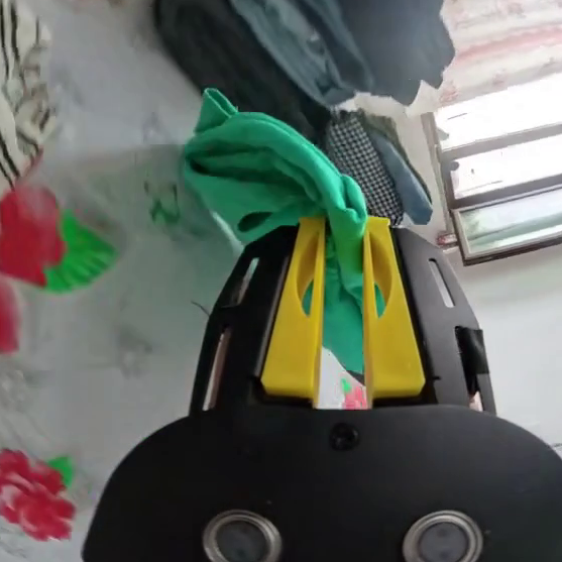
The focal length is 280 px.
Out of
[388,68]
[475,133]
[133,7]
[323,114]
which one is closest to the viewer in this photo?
[133,7]

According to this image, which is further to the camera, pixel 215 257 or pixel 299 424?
pixel 215 257

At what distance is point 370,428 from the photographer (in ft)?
0.174

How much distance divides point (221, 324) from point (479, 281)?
2.690 m

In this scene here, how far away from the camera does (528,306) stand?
5.751ft

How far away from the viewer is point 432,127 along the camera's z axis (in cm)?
160.4

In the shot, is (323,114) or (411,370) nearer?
(411,370)

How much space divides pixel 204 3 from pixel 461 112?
2084mm

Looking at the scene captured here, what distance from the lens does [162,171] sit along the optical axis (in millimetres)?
298

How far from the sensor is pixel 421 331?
72 millimetres

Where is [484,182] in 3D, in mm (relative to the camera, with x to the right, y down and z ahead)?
(1753, -804, 1917)

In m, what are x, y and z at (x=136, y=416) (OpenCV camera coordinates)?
(-0.137, 0.128, 0.240)

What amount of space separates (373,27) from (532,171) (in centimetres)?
245.8

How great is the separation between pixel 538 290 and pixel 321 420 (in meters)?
2.679

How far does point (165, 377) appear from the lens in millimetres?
278

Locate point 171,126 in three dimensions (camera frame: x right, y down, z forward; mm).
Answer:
(-144, -177, 306)

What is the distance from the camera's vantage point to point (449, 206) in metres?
2.108

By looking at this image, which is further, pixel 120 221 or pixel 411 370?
pixel 120 221

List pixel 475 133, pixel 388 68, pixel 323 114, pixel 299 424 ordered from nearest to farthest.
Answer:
pixel 299 424 → pixel 388 68 → pixel 323 114 → pixel 475 133

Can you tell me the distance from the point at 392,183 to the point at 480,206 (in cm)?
215.4

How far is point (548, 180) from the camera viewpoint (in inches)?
62.71

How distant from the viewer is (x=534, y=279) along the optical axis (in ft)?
5.846

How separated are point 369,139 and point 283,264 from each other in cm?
51.6
